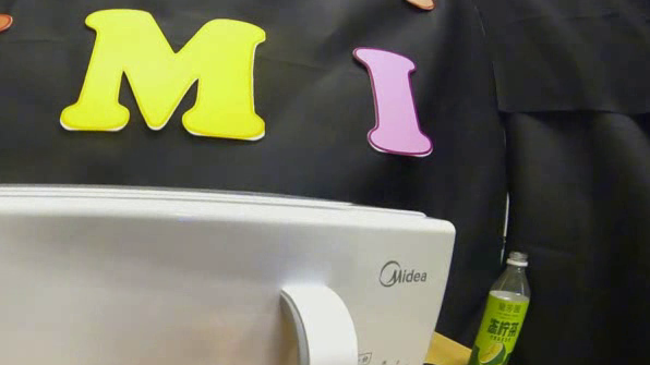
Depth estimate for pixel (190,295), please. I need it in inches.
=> ~4.2 inches
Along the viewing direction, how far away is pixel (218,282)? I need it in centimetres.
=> ~11.2 centimetres
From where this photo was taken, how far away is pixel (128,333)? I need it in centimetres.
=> ~9.5 centimetres
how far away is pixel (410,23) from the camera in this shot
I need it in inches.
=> ~31.7 inches
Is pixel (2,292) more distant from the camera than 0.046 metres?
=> yep
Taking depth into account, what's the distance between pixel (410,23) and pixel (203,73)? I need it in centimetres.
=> ~56.7 centimetres
